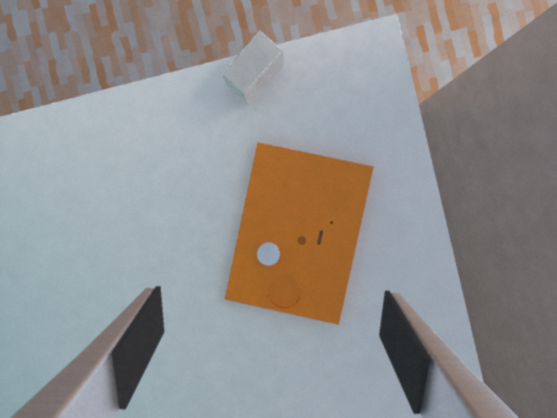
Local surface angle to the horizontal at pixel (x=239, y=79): 0°
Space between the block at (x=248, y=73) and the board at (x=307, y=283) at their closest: 2.1 in
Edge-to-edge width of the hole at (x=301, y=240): 0.5 in
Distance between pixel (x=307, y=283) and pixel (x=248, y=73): 10.8 in
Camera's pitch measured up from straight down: 2°
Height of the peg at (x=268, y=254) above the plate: 0.3 in
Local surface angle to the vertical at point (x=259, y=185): 90°
